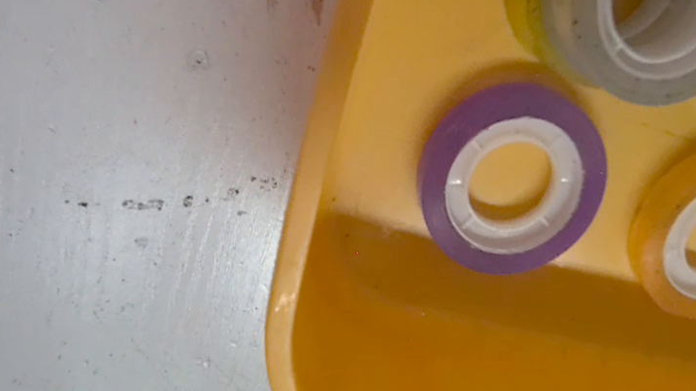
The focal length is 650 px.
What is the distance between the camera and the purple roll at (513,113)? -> about 7.0 in
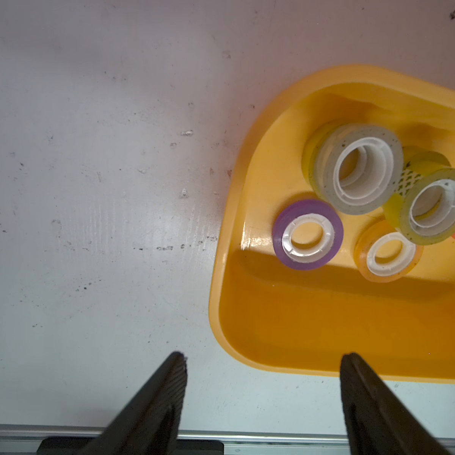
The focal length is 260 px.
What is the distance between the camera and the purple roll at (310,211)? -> about 7.1 in
